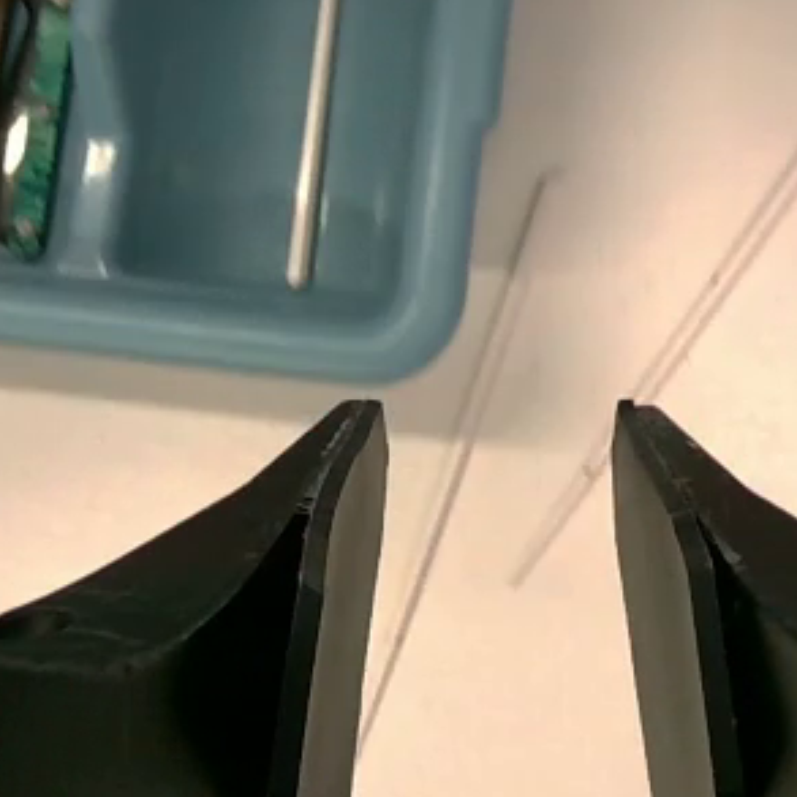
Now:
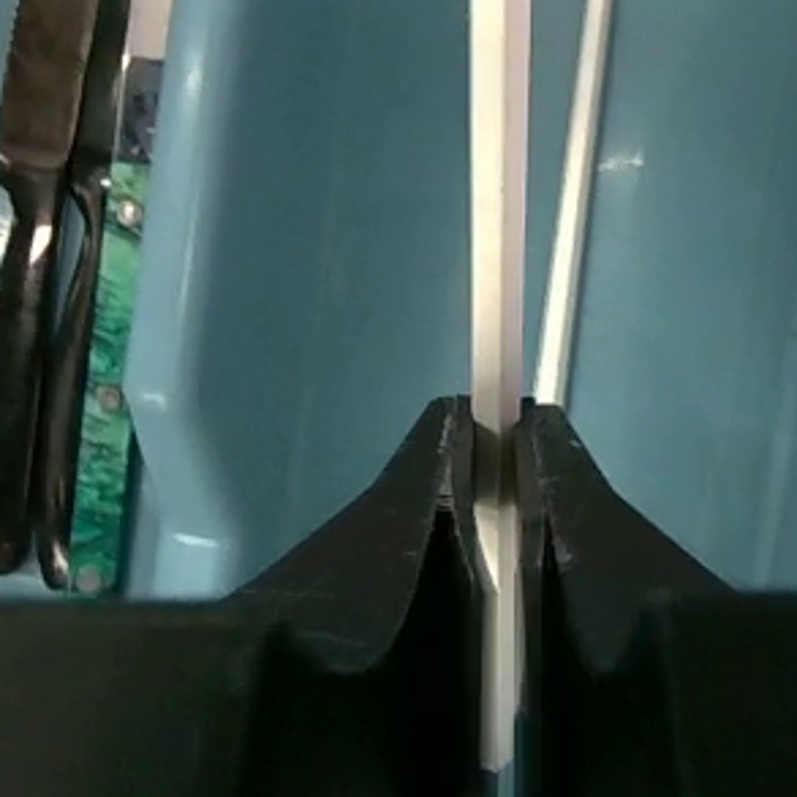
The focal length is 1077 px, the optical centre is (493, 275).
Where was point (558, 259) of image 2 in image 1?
[319, 14]
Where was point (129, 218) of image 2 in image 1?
[60, 1]
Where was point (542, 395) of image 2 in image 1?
[311, 92]
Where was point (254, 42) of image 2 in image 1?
out of view
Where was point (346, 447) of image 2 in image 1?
[193, 119]
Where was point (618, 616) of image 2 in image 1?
on the gripper
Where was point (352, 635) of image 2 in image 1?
on the gripper
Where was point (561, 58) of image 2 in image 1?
out of view
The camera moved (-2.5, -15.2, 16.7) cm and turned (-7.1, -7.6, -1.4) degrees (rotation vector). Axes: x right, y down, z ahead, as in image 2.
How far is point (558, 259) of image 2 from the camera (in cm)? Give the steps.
Same point in image 1: (319, 14)
Lens distortion: small
Without the rotation = (319, 14) rotated by (7.1, 7.6, 1.4) degrees = (468, -131)
Parallax in y = -131 - 259 = -390 px
Pixels from centre = -131 - 275 = -406 px
Depth = (focal length * move down - pixels from centre * move ahead) / parallax = (1077 * (-15.2) - (-406) * 16.7) / (-390) = (-16370.4 - (-6780.2)) / (-390) = -9590.2 / (-390) = 24.6 cm
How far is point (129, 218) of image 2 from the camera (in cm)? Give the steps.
Same point in image 1: (60, 1)
Lens distortion: small
Without the rotation = (60, 1) rotated by (7.1, 7.6, 1.4) degrees = (213, -140)
Parallax in y = -140 - 218 = -358 px
Pixels from centre = -140 - 275 = -415 px
Depth = (focal length * move down - pixels from centre * move ahead) / parallax = (1077 * (-15.2) - (-415) * 16.7) / (-358) = (-16370.4 - (-6930.5)) / (-358) = -9439.9 / (-358) = 26.4 cm
